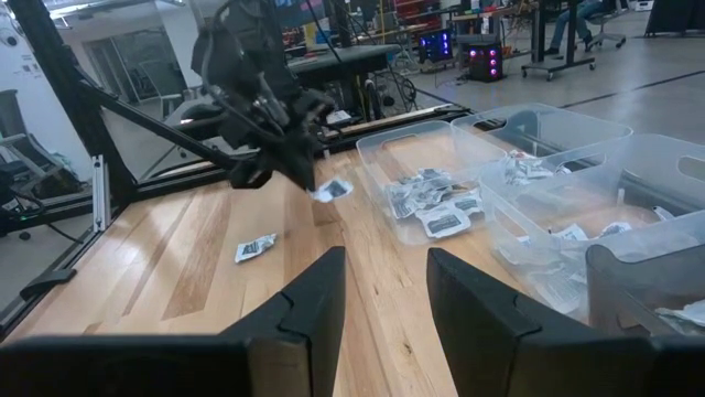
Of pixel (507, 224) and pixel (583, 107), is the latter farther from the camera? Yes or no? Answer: yes
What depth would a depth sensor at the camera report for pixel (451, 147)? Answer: 62.7 cm
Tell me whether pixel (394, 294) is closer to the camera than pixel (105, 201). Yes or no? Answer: yes
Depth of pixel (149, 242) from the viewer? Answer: 51.3 cm
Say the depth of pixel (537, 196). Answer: 40.6 cm
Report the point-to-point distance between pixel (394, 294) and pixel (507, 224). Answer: 12.7 cm
